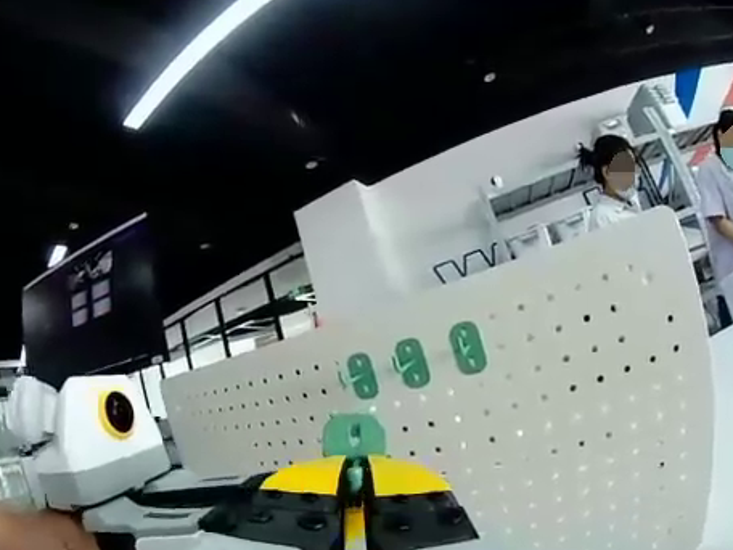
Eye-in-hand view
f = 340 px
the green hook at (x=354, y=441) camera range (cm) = 11.8
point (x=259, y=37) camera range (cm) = 162.7
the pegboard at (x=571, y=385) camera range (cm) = 23.1
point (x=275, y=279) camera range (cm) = 420.4
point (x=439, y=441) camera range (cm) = 27.5
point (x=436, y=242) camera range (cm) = 287.3
